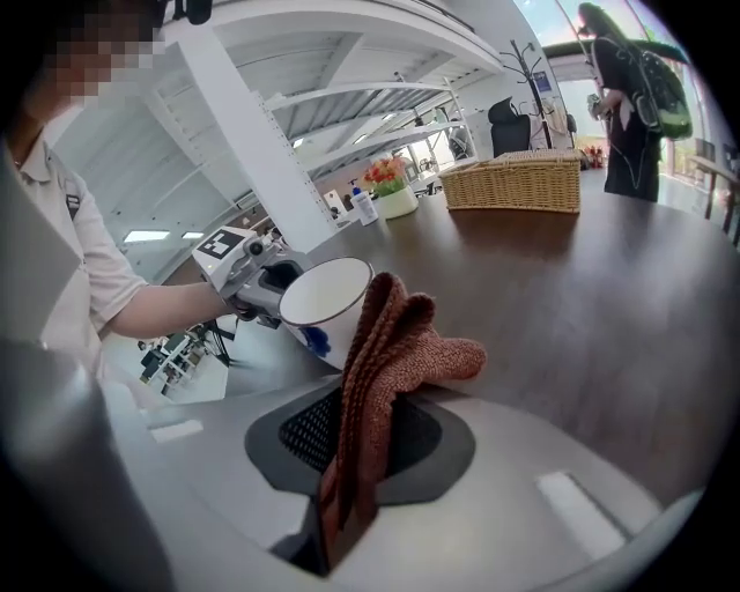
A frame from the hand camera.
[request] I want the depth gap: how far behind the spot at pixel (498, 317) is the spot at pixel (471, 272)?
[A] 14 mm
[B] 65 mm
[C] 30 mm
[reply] [B] 65 mm
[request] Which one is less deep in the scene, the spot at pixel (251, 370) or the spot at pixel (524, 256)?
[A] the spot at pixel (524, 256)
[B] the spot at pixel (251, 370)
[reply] [A] the spot at pixel (524, 256)
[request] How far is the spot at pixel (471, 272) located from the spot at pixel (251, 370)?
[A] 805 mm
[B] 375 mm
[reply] [B] 375 mm
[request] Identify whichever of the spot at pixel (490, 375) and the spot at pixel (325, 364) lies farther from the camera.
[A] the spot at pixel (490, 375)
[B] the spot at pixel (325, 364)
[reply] [B] the spot at pixel (325, 364)
